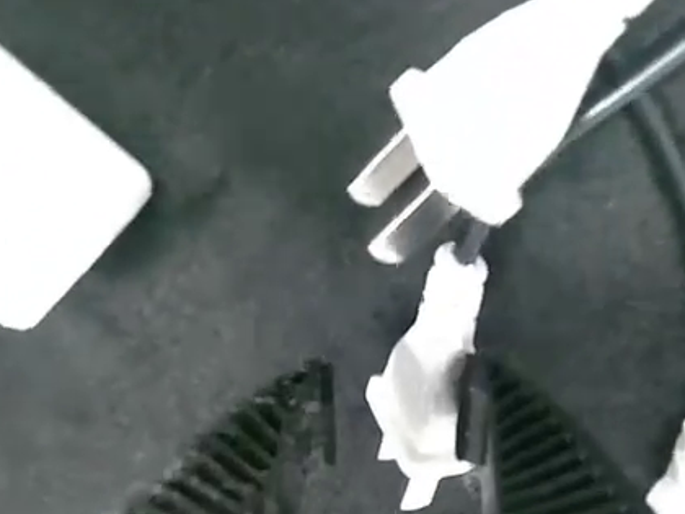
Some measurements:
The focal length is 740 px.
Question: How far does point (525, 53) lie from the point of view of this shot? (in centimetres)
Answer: 9.4

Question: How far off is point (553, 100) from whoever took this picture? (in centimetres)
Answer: 9.4

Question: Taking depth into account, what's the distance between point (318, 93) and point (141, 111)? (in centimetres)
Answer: 2.8

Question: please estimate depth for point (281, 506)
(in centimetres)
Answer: 10.3

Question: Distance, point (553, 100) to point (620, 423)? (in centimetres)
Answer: 7.1

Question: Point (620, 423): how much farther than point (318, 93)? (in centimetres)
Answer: 2.7

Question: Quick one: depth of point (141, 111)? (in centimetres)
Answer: 11.6

